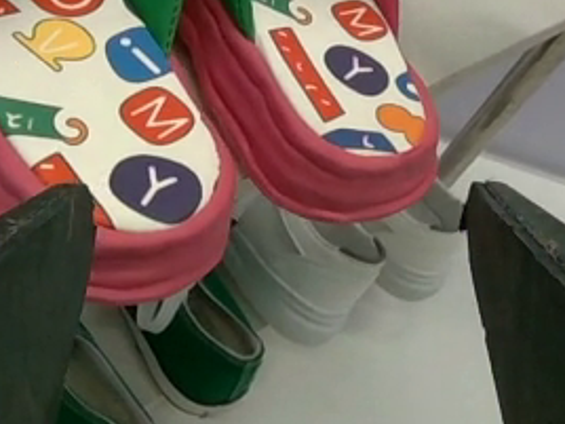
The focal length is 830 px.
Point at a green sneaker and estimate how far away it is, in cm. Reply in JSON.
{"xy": [205, 357], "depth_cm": 49.4}
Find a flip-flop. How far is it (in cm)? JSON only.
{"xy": [17, 41], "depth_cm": 25.3}
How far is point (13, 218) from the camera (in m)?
0.122
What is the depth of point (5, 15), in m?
0.260
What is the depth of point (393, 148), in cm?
28.4
